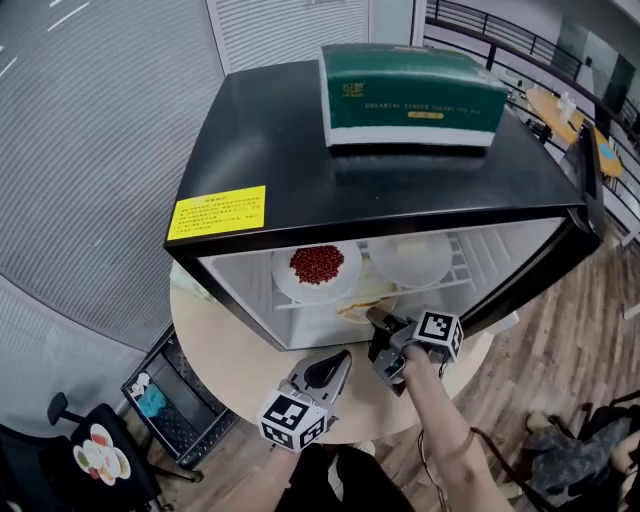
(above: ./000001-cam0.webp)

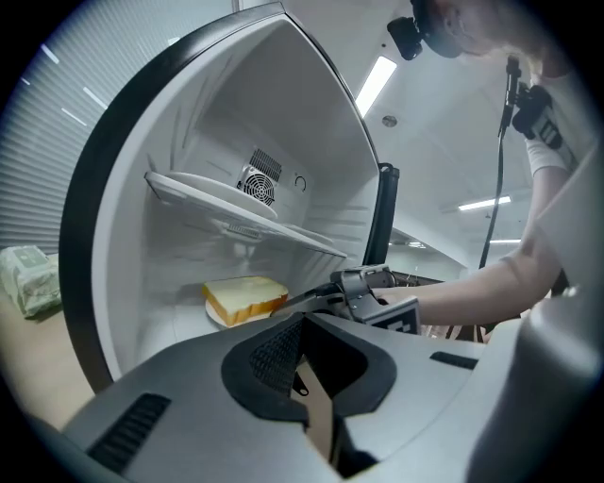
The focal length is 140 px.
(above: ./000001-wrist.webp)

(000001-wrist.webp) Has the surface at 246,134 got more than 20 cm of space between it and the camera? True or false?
true
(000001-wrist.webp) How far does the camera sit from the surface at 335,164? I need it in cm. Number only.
34.7
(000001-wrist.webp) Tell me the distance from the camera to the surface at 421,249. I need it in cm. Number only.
396.9
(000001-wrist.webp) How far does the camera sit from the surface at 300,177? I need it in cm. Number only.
41.0
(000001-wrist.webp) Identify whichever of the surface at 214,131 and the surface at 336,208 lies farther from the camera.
surface at 336,208
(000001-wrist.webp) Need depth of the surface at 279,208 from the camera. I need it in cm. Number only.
37.2
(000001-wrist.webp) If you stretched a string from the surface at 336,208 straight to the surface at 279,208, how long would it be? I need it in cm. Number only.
15.5
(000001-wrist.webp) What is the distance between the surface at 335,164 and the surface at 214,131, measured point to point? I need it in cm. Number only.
29.3
